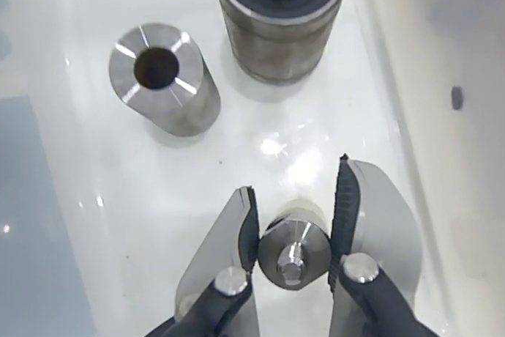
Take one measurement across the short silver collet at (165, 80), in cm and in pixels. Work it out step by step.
Physical span ~ 3.7 cm
Endpoints: (122, 101), (205, 63)
Span in the image = sqrt((205 - 122)**2 + (101 - 63)**2) = 91 px
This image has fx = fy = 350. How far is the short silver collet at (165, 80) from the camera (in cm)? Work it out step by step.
Depth = focal length * physical span / span in the image = 350 * 3.7 / 91 = 14.2 cm
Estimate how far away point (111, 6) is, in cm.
19.1
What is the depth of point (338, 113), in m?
0.20
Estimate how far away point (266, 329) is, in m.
0.20
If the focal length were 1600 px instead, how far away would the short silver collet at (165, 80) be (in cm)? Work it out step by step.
Depth = focal length * physical span / span in the image = 1600 * 3.7 / 91 = 65.1 cm
